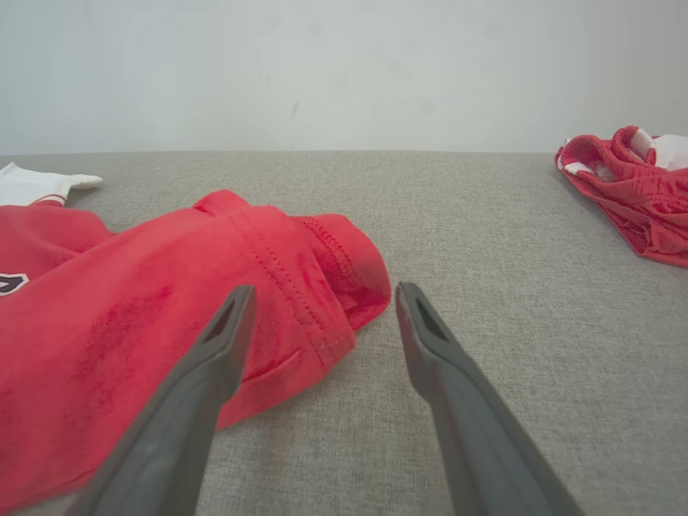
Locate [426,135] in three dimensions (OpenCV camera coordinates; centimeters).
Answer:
(11.7, -17.3, 51.0)

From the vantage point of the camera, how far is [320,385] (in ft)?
0.488

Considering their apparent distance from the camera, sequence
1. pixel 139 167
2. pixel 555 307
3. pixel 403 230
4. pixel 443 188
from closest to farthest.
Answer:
pixel 555 307
pixel 403 230
pixel 443 188
pixel 139 167

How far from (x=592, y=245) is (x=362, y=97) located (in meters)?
0.368

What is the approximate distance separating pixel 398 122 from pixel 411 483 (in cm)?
47.3

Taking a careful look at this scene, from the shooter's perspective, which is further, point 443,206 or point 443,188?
point 443,188

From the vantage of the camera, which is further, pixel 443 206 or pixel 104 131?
pixel 104 131

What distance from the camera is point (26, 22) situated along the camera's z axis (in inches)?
19.03

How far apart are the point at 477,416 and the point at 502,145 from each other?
20.08 inches

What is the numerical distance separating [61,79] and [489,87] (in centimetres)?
61.9

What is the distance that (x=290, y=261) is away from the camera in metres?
0.138

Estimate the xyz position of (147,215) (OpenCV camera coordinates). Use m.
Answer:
(-0.148, -0.032, 0.262)

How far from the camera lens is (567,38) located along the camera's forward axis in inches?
16.69

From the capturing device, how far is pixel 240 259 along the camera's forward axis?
0.137m

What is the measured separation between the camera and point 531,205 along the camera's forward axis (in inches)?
10.17

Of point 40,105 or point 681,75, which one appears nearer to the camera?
point 681,75

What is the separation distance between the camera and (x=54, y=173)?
34.5cm

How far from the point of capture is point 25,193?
0.984 ft

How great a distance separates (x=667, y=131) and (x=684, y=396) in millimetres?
481

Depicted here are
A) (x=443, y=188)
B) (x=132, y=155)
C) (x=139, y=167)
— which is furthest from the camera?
(x=132, y=155)

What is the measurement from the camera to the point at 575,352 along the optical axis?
0.158m

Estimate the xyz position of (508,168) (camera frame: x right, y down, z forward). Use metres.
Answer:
(0.147, -0.080, 0.321)

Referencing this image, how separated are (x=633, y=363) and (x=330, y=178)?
24.0 centimetres
